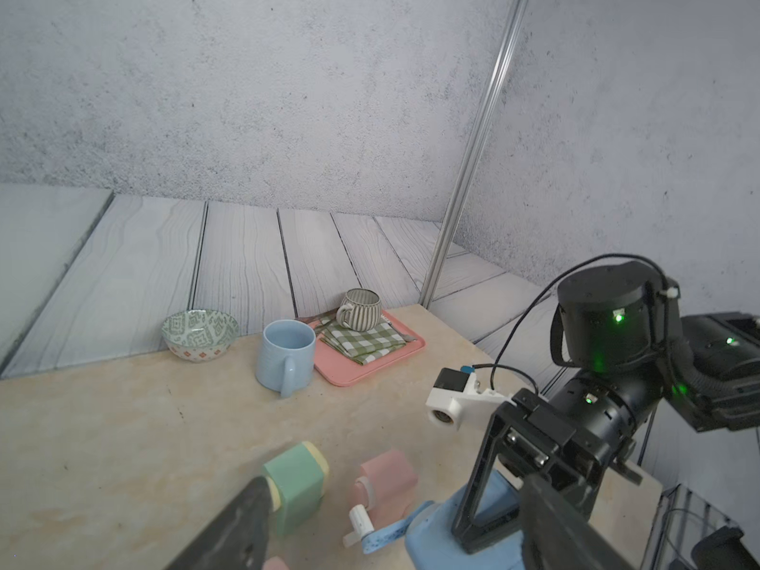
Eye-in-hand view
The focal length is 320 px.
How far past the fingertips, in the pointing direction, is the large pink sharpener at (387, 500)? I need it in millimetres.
About 173 mm.
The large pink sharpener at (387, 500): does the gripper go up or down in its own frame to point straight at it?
Down.
